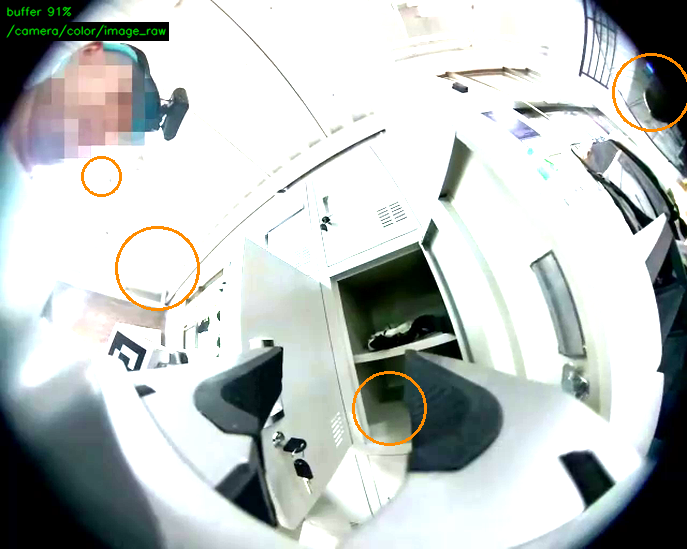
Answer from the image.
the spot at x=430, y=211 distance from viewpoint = 25.2 centimeters.
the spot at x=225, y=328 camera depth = 62.0 centimeters.
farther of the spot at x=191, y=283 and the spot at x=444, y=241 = The spot at x=191, y=283.
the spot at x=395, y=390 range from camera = 55.9 centimeters.
